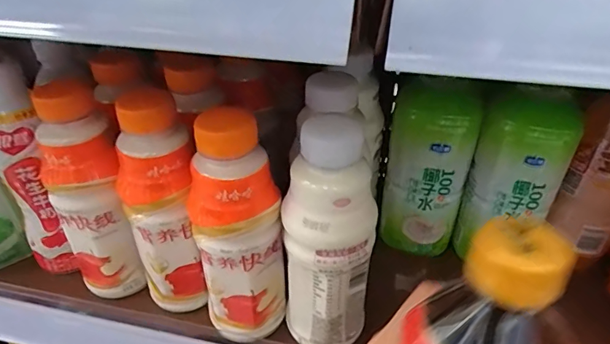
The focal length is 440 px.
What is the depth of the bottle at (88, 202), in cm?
36.2
